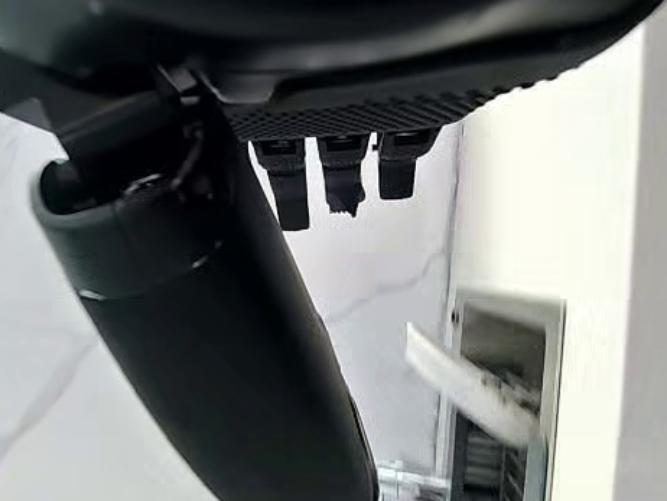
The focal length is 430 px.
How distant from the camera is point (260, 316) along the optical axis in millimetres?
68

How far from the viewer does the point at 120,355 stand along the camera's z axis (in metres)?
0.069

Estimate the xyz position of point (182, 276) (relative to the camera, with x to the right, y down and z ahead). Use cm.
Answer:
(-2.2, 0.4, 6.1)

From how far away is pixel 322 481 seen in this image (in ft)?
0.276

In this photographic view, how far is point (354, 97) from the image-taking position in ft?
0.228

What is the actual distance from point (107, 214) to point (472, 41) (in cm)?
5.6

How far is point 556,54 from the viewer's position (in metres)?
0.066

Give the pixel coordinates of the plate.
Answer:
[469,384]

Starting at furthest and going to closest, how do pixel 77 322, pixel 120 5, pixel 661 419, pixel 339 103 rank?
pixel 77 322
pixel 661 419
pixel 339 103
pixel 120 5

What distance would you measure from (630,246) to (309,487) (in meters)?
0.236

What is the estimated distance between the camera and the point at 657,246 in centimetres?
24.7

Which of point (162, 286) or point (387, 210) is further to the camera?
point (387, 210)

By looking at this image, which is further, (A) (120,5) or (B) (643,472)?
(B) (643,472)

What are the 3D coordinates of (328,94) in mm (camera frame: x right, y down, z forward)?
(-1, -24, 67)

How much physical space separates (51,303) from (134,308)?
875mm

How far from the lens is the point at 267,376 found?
7.2 cm

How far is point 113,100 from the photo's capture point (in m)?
0.054
